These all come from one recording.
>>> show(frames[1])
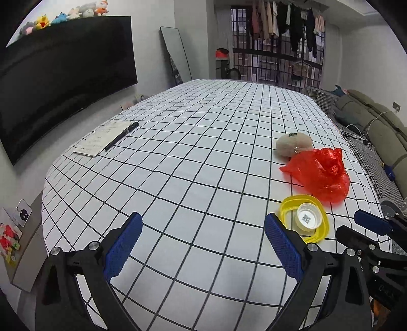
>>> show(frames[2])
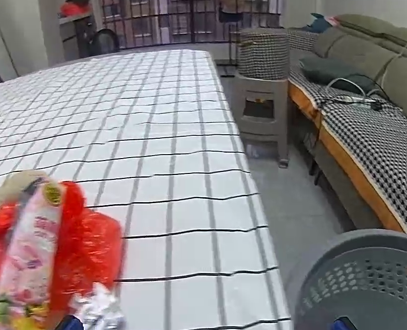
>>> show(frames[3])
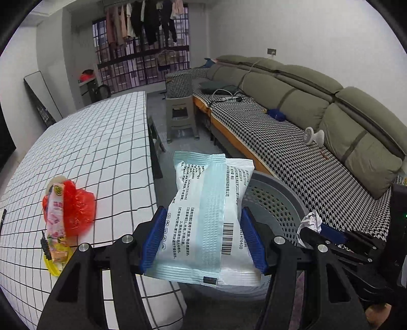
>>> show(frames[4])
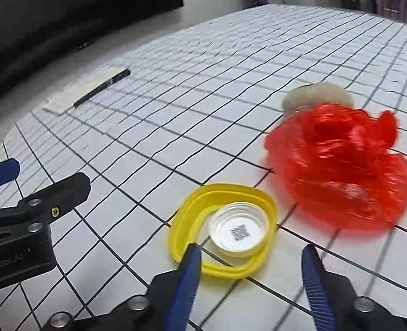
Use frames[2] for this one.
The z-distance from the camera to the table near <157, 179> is 33 cm.
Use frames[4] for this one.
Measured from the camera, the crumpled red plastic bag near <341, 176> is 16 cm away.
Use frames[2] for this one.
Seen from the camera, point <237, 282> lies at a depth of 21 cm.
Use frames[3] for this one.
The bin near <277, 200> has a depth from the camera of 32 cm.
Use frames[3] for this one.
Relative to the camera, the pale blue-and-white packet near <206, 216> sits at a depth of 10 cm.
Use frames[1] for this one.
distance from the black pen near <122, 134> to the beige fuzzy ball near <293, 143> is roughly 41 cm
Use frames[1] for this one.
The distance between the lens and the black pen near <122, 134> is 38 cm.
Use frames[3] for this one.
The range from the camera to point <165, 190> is 123 cm.
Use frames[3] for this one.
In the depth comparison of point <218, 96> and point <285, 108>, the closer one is point <285, 108>.
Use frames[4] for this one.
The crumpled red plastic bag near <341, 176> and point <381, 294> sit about 8 cm from each other.
